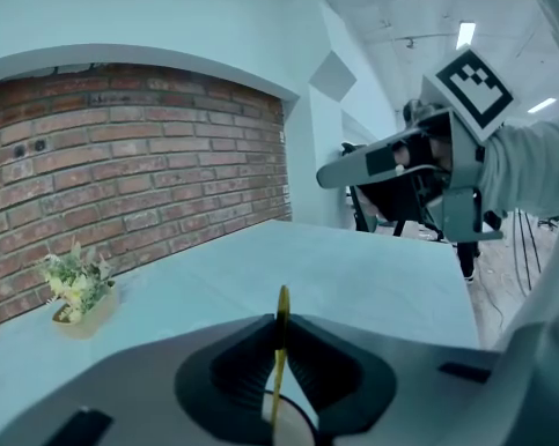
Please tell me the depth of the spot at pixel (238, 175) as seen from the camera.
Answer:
771 mm
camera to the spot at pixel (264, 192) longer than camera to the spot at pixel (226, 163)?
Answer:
yes
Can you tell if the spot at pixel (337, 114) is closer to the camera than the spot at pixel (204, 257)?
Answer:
no
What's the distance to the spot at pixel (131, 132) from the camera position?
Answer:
426 mm
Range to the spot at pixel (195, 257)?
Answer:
544 mm
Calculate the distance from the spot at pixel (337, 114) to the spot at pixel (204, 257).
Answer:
1160 mm
